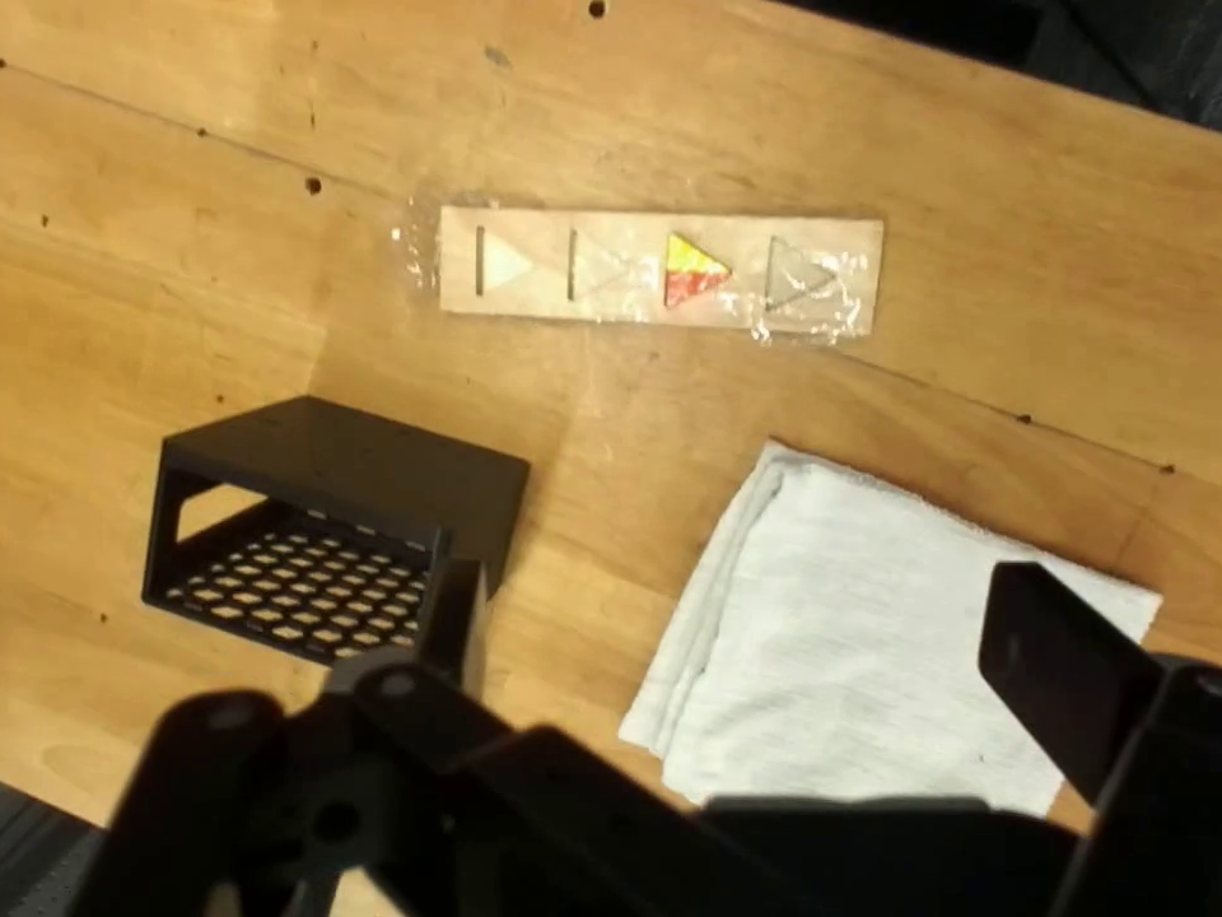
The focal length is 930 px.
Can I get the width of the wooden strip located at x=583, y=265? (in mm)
Probably around 52 mm.
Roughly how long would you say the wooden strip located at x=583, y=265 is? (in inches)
Around 8.5 in long.
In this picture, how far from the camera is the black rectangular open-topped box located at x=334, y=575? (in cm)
Estimated at 48.5 cm.
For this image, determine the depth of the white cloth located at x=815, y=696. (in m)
About 0.506 m from the camera.
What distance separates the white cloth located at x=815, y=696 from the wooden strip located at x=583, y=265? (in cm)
Estimated: 26.1 cm.
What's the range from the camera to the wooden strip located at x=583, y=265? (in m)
Close to 0.466 m.
